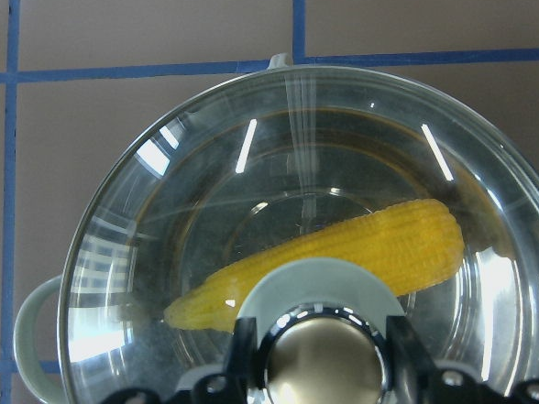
- I want to know how far the corn at (x=408, y=243) is from the camera. In cm, please.
= 23.5
- With respect to the gripper, is the pot at (x=280, y=154) located on the left or on the right?
= left
- Give me the in-plane correction for aiming the gripper at the corn at (x=408, y=243). In cm, please. Use signs: + is right and down.
= [+5.4, -1.9]
- How much more must the gripper move forward for its fingers to be level with the pot at (x=280, y=154) in cm?
= 9.7
- Give the up/down error between the gripper's forward axis and the pot at (x=280, y=154), measured in the wrist camera view. In cm, please. Count down as positive.
= -6.8
